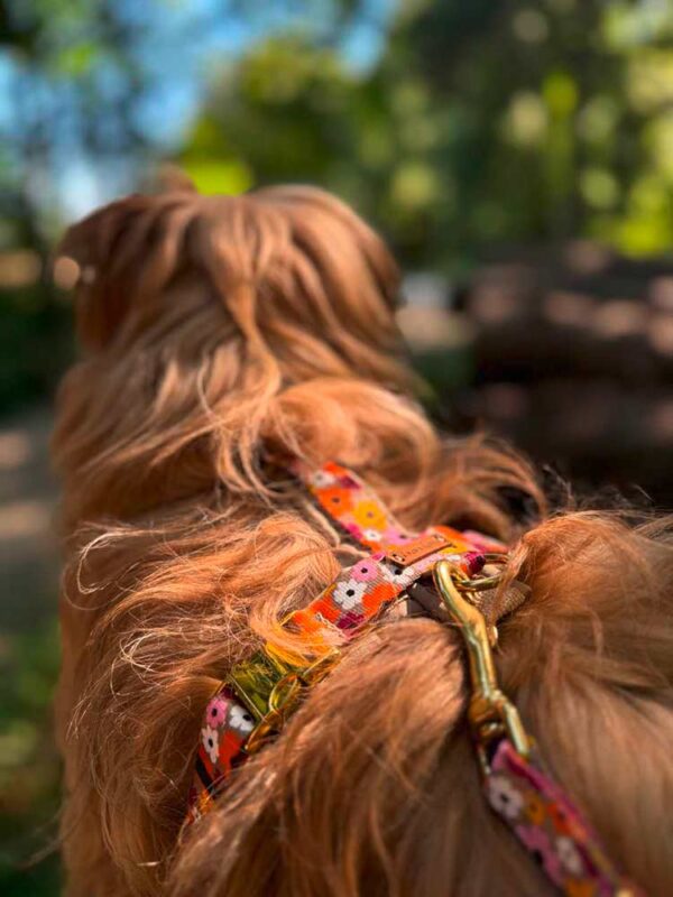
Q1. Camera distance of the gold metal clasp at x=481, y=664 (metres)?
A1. 0.489 m

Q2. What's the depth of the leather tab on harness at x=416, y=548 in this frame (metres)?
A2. 0.556 m

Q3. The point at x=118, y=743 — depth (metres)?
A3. 0.560 m

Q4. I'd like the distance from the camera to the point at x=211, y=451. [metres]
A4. 0.664 m

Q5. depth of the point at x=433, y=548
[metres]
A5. 0.556 m

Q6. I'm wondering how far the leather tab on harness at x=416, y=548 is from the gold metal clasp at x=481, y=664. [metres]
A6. 0.076 m

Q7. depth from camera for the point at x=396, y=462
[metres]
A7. 0.698 m

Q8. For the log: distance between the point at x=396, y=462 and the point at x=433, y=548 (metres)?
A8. 0.146 m

